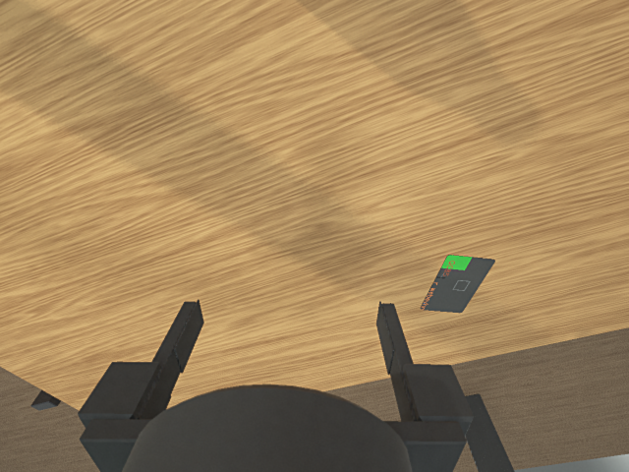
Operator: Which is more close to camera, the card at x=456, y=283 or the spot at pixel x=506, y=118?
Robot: Pretty sure it's the spot at pixel x=506, y=118.
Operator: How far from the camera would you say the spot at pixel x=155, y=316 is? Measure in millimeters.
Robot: Approximately 368 millimeters.
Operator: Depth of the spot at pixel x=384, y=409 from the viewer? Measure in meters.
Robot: Maybe 2.378 meters.
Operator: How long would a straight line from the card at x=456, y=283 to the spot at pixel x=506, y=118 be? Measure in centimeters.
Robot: Approximately 17.9 centimeters.
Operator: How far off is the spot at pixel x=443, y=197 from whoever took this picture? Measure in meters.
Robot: I'd estimate 0.280 meters.
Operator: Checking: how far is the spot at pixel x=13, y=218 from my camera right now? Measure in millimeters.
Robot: 284 millimeters, roughly.
